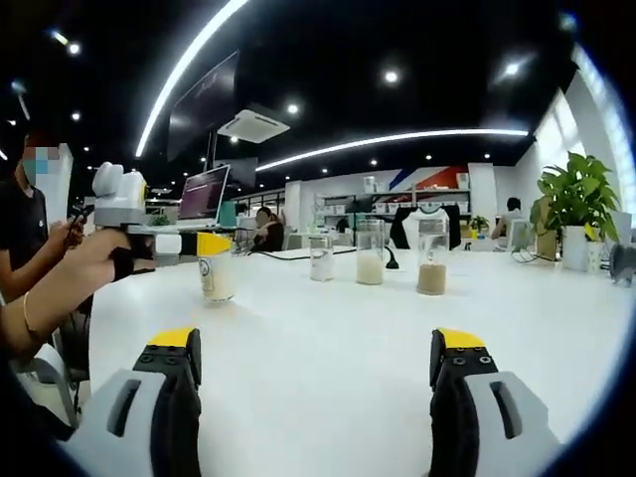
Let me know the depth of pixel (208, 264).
About 24.3 cm.
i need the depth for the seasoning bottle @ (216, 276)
It's 24.9 cm away.
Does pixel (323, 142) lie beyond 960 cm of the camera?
nope
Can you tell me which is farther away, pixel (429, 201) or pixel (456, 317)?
Pixel (429, 201) is the more distant one.
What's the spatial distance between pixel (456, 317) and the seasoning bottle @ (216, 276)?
~30.8 cm
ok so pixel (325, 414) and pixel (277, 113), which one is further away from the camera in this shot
Pixel (277, 113).
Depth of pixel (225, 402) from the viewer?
Roughly 9.1 cm.
